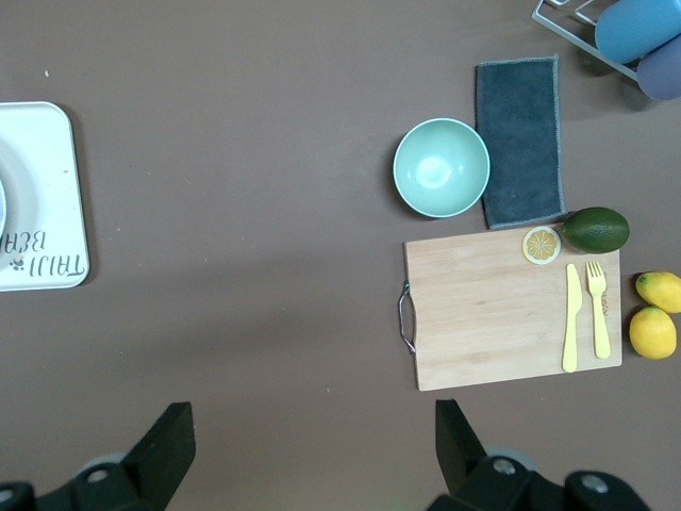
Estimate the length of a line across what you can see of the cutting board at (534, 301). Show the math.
Actual size ≈ 32.3 cm
Edge pixels: (415, 315), (620, 292)
Size in the image = √((620 − 415)² + (315 − 292)²) = 206 px
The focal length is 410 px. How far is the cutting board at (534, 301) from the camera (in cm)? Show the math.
Distance = focal length × actual size / size in the image = 410 × 32.3 / 206 = 64.3 cm
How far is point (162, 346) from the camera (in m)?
0.625
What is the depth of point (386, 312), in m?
0.631
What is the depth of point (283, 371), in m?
0.637
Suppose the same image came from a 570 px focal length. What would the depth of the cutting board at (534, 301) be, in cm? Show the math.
Distance = focal length × actual size / size in the image = 570 × 32.3 / 206 = 89.4 cm
